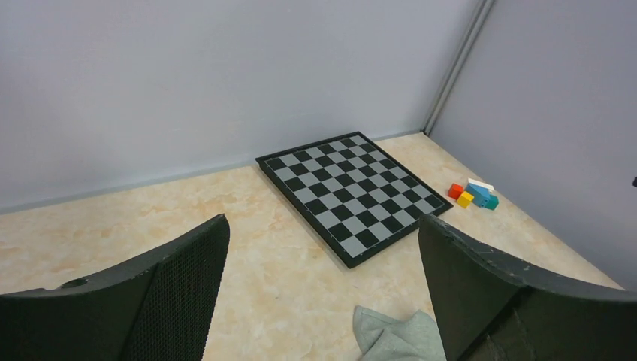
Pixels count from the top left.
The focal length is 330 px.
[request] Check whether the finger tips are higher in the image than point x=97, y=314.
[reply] yes
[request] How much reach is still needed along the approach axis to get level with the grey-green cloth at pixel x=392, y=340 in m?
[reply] 0.037
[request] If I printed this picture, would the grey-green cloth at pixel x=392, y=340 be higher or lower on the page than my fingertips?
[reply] lower
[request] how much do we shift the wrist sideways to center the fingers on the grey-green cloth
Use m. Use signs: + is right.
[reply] +0.094
